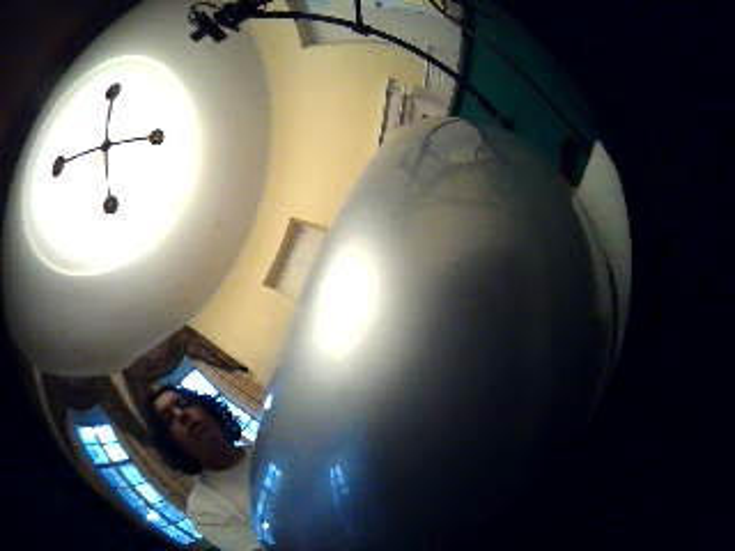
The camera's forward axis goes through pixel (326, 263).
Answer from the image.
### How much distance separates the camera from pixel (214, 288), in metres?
3.17 metres

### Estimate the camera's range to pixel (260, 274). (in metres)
3.39 metres

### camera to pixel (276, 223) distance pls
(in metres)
3.58 metres

